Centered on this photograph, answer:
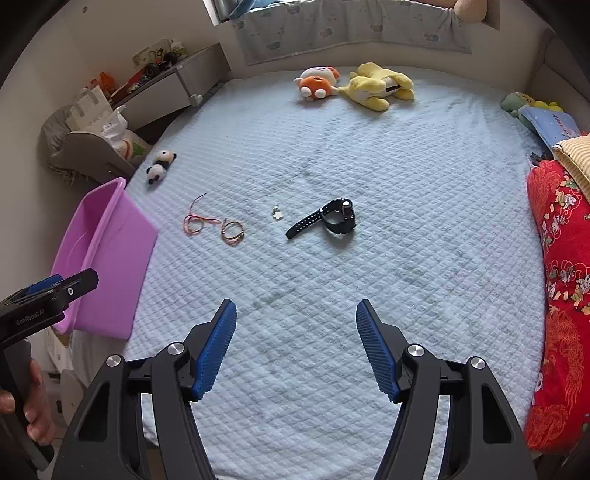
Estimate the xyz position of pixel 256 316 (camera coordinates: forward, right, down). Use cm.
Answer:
(37.5, -6.8, 11.1)

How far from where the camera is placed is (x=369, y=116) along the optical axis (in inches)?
22.61

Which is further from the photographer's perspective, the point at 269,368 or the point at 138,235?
the point at 138,235

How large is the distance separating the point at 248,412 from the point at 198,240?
0.37m

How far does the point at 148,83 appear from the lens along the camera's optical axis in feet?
2.07

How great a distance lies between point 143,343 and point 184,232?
0.921 ft

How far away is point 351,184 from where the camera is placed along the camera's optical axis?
0.47 m

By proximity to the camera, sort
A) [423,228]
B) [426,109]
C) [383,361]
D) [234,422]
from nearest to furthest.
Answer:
[383,361]
[234,422]
[423,228]
[426,109]

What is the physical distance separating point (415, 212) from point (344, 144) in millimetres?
262

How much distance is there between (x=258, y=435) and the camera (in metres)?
0.28

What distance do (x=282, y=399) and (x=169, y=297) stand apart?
1.025 ft

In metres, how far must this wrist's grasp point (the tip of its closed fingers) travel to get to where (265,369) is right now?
0.26

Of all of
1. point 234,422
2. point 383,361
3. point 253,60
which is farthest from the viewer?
point 253,60

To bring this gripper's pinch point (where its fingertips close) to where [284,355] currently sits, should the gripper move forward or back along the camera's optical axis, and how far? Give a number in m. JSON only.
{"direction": "forward", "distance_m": 0.208}

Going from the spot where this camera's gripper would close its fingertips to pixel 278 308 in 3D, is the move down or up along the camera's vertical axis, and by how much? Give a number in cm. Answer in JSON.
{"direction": "down", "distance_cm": 5.9}

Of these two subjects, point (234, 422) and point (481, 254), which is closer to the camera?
point (234, 422)

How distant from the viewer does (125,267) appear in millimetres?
399

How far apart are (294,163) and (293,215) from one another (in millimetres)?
159

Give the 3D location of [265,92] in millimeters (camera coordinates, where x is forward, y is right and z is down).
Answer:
(785, -130, -676)

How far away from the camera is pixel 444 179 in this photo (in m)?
0.42

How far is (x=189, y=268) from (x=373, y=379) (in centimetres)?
41.4

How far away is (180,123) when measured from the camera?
81.6cm

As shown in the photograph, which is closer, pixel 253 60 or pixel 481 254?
pixel 481 254

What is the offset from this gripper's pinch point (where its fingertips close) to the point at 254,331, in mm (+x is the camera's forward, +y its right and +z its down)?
(235, -72, 97)

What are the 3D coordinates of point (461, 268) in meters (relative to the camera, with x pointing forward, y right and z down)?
(0.334, 0.302, 0.031)

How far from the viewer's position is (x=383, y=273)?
366 millimetres

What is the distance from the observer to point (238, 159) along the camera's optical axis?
22.84 inches
